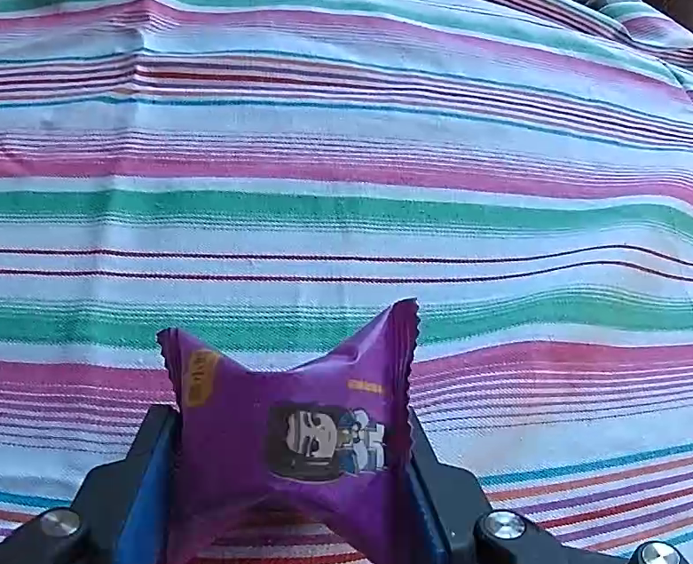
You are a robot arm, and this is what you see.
distance from camera to point (407, 321)? No need to be exact. Answer in a sentence.
That's 11cm.

How much distance separates the camera from the striped cloth at (194, 152)? No need to be exact. Answer in a sentence.
That's 18cm.

Which one is deeper in the image, the small purple snack packet at (296, 436) or point (419, 44)? Answer in a sentence.
My answer is point (419, 44).

From where the camera sits, does point (586, 246) lie nearer than point (177, 451)?
Nope.

